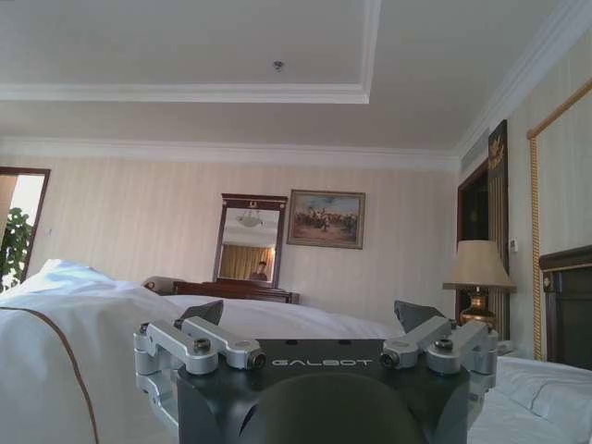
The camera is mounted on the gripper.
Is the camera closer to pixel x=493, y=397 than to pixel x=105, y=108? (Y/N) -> Y
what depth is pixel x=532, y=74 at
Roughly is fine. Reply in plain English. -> About 2.2 meters.
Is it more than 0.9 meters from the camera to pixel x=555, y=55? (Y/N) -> Y
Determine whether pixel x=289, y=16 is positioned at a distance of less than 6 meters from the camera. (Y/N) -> Y
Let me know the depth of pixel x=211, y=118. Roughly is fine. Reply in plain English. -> Looks like 3.5 meters.
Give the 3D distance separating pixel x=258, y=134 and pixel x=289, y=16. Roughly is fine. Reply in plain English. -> Somewhere around 1.6 meters.
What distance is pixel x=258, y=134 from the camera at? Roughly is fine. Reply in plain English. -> It's roughly 3.8 meters from the lens.
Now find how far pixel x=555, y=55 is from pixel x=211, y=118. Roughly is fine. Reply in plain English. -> My estimate is 2.7 meters.
